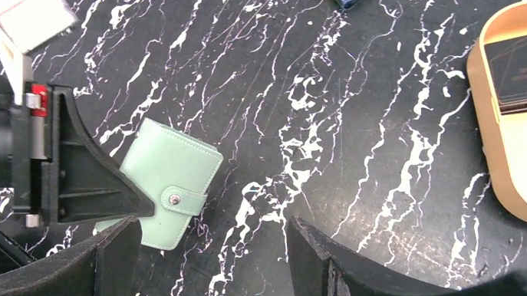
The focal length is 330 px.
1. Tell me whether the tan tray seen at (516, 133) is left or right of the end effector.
right
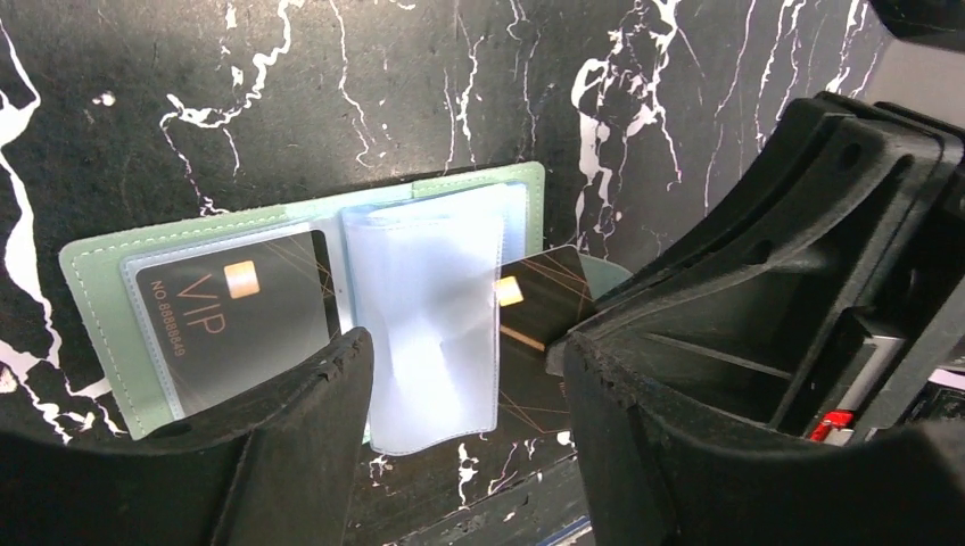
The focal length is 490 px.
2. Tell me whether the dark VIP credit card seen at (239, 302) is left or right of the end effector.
left
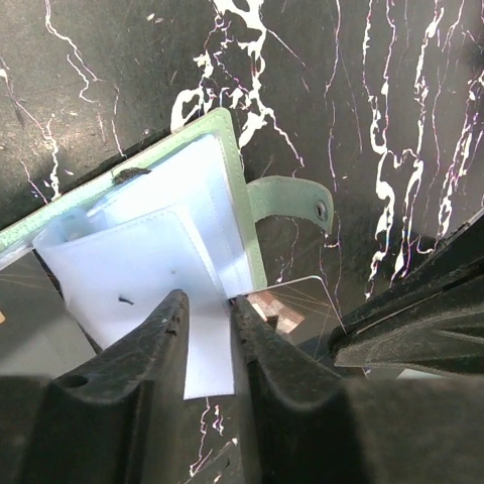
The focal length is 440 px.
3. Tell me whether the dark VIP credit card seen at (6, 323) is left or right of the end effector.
left
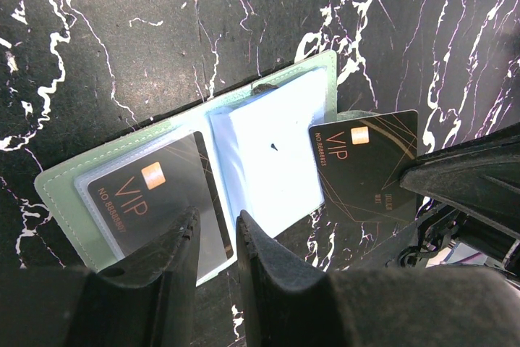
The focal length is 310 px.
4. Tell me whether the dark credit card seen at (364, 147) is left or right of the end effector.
right
